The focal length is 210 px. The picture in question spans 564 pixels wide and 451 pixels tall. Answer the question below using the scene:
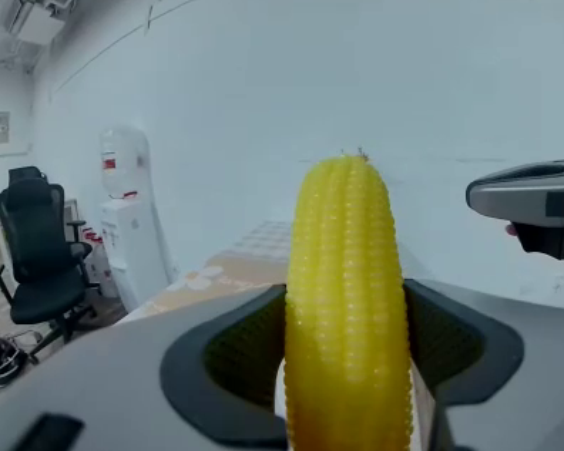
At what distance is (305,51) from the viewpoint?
0.82 m

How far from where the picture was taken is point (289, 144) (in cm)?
100.1

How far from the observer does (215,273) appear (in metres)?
0.68

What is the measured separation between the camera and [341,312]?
0.07m

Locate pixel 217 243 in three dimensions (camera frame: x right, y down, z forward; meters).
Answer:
(-0.400, 0.119, 1.372)

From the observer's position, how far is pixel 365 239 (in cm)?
7.8

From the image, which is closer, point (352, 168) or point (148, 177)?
point (352, 168)

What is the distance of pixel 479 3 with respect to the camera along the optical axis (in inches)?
15.24

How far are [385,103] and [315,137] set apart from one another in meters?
0.36

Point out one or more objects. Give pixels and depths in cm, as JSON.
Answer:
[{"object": "corn cob", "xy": [343, 332], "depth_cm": 6.7}]

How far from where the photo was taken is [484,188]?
4.48 inches

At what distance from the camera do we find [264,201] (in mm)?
1151

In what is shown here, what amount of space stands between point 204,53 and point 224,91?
0.31m

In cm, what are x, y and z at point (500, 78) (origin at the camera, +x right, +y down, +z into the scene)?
(97.1, -64.1, 49.8)

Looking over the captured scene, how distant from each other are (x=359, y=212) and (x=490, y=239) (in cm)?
117.6

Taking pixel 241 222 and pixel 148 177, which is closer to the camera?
pixel 241 222

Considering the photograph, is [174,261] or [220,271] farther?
[174,261]

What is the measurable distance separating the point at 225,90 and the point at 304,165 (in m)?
0.62
